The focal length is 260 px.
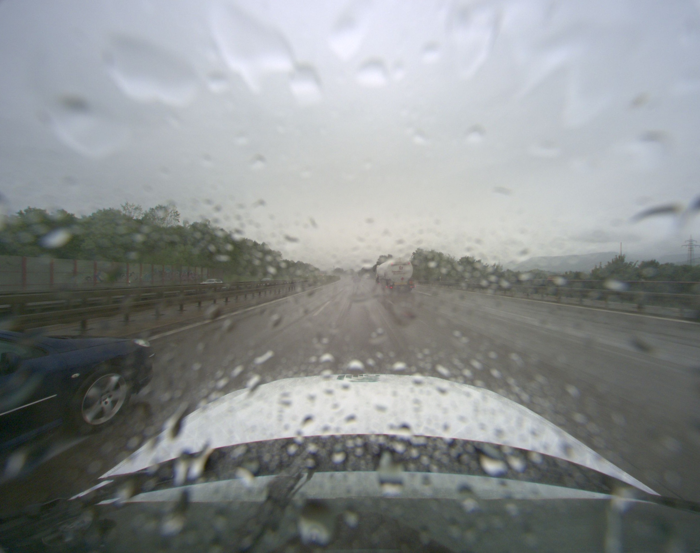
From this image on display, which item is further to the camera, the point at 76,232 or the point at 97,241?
the point at 76,232

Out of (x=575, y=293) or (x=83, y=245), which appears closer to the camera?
(x=575, y=293)

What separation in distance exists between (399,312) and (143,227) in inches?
2710

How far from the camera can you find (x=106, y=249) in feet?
132

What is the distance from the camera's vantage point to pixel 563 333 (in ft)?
22.2

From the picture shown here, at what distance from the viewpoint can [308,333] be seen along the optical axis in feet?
24.3

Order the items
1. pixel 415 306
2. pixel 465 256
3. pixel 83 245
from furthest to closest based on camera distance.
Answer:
pixel 465 256, pixel 83 245, pixel 415 306

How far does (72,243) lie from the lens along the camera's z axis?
44.9m

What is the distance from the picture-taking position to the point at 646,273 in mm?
66270

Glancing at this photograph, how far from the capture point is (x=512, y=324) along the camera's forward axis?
25.9 ft

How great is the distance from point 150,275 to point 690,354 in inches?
1844

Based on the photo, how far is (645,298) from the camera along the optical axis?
32.6ft

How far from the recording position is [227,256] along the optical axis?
74.2m

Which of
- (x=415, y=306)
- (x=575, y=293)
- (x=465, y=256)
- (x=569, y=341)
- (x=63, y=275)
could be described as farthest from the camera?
(x=465, y=256)

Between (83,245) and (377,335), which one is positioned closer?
(377,335)

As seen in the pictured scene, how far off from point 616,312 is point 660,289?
2373mm

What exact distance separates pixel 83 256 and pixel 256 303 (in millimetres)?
40172

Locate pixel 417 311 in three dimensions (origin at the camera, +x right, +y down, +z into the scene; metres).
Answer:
(5.47, 3.16, 22.94)

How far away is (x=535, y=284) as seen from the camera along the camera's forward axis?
58.5 feet

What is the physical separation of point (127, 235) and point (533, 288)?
6523 centimetres

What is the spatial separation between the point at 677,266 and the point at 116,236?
11722 cm

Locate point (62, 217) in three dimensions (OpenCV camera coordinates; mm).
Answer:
(-51031, -9940, 45694)

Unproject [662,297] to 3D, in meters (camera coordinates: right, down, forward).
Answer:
(11.09, 0.80, 9.45)
